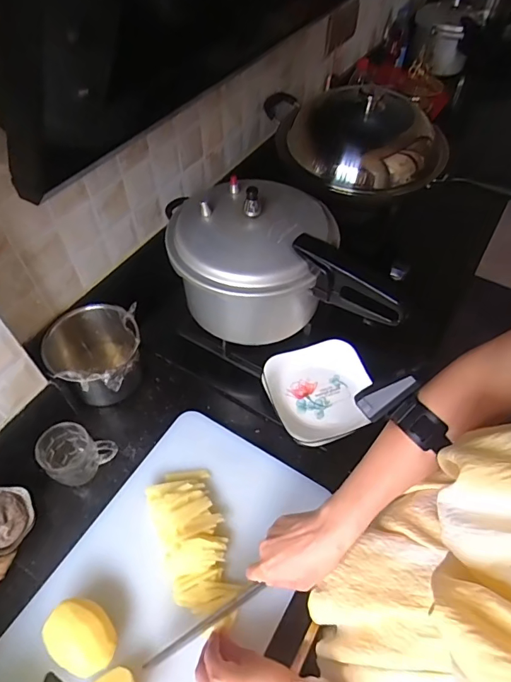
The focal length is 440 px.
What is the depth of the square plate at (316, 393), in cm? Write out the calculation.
Edge pixels: (299, 349), (343, 437)
Physical size ≈ 17.0 cm
Size in pixels = √((343 - 299)² + (437 - 349)²) = 98 px
Depth = focal length × physical size / size in pixels = 440 × 17.0 / 98 = 76.3 cm
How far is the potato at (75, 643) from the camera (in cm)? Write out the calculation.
Edge pixels: (81, 598), (81, 679)
Physical size ≈ 10.0 cm
Size in pixels = 679 - 598 = 81 px
Depth = focal length × physical size / size in pixels = 440 × 10.0 / 81 = 54.3 cm
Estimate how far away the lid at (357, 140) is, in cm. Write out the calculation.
Edge pixels: (285, 142), (447, 143)
Physical size ≈ 36.0 cm
Size in pixels = √((447 - 285)² + (143 - 142)²) = 162 px
Depth = focal length × physical size / size in pixels = 440 × 36.0 / 162 = 97.8 cm
